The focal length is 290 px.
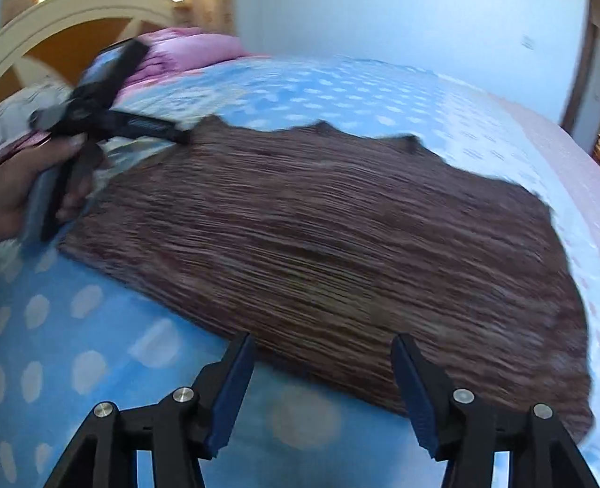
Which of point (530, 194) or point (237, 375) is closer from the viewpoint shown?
point (237, 375)

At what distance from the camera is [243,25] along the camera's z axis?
164.9cm

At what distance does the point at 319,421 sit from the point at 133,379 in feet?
0.305

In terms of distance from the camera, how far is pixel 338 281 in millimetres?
160

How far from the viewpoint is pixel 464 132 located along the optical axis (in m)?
0.380

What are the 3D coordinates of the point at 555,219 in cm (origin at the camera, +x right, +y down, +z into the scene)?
(28.9, -3.5, 23.3)

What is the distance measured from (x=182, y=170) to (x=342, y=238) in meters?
0.176

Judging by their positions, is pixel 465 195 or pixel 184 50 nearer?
pixel 465 195

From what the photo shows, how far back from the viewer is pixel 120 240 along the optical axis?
7.68 inches

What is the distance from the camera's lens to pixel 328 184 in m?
0.228

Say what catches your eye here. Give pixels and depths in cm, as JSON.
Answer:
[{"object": "brown knit garment", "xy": [332, 249], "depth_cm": 17.8}]

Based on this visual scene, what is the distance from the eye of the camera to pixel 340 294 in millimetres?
154

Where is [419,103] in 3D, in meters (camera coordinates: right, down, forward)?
(0.233, -0.287, 0.496)

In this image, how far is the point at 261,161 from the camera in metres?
0.269

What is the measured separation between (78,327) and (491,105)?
3.293 feet

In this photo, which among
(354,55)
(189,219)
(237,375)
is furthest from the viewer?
(354,55)

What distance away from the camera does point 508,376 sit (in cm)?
11.1

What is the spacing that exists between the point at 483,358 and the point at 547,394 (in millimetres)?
50
